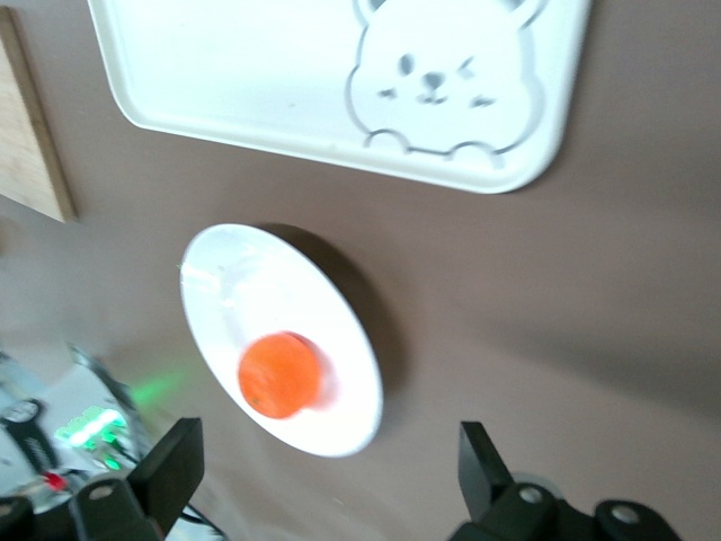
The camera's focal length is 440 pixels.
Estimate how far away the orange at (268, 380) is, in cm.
36.5
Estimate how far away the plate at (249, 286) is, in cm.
35.6
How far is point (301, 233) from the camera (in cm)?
34.1
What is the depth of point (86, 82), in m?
0.426
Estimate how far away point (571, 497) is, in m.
0.295
